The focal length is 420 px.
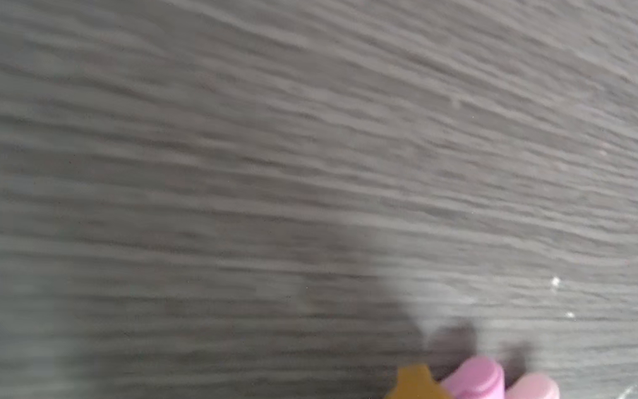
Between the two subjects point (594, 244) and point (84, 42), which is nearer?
point (84, 42)

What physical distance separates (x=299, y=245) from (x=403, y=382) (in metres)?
0.031

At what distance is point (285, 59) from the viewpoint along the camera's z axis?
75mm

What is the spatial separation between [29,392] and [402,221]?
0.067m

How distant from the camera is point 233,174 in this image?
0.255ft

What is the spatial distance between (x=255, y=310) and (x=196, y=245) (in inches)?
0.64

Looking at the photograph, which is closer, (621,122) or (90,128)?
(90,128)

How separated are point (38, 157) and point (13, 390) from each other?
0.115 ft

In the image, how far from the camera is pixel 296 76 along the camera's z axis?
0.248ft

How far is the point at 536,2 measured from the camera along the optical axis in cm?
8.1

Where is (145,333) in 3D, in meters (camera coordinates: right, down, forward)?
(-0.028, 0.021, 0.081)

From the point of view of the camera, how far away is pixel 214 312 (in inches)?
3.27

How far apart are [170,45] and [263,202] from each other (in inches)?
1.07

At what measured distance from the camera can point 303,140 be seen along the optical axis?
0.079 meters

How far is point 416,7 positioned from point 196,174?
0.048m

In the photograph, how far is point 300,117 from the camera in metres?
0.077

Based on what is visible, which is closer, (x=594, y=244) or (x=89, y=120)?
(x=89, y=120)

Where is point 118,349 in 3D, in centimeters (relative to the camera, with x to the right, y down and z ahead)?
(-3.2, 2.4, 8.1)

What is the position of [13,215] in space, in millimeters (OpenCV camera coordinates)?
(-42, 2, 73)

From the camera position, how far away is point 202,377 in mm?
86

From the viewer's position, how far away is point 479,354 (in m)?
0.101
